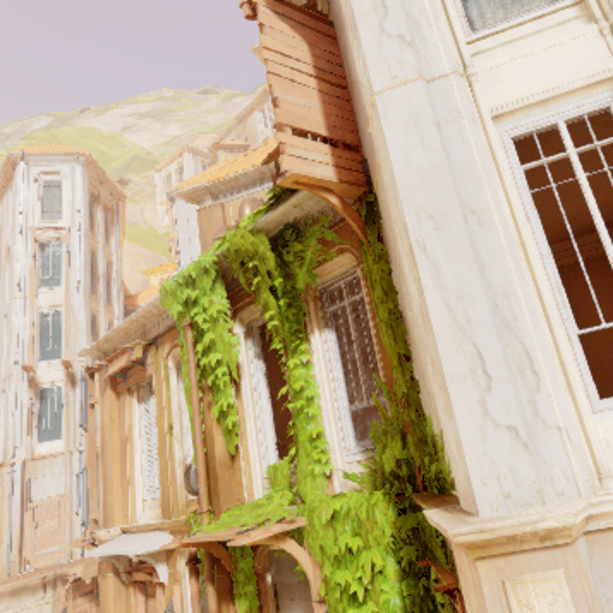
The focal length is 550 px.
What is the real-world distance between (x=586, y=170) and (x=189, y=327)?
773cm

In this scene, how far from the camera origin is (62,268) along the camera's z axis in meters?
31.1

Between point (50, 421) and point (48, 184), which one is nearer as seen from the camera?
point (50, 421)

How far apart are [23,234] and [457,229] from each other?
101 feet

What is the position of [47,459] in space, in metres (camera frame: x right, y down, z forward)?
(-11.88, 6.76, 28.49)

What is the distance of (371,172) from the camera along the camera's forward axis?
761 cm

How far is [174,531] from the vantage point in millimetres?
12496

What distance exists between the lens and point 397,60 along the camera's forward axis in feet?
17.0

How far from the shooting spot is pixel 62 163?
3224 cm

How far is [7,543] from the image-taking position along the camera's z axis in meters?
27.0

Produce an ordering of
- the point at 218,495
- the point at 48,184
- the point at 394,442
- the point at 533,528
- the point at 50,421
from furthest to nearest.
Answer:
the point at 48,184 > the point at 50,421 > the point at 218,495 > the point at 394,442 > the point at 533,528

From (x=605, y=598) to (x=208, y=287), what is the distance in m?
7.98

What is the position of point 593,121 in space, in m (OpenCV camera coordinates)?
(3.68, -2.37, 6.43)

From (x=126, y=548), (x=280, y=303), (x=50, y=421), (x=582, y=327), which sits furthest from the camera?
(x=50, y=421)

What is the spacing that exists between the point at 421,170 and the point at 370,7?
6.64 ft

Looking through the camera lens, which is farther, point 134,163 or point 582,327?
point 134,163

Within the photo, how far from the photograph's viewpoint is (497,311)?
15.0ft

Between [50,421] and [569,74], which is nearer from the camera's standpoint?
[569,74]

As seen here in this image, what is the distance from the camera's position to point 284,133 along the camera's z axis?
7.13 m

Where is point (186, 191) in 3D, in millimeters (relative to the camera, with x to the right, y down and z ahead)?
(-3420, -3414, 15966)

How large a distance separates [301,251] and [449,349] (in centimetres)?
487

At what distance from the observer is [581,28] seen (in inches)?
188

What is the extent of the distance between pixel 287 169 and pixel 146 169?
62.4 metres
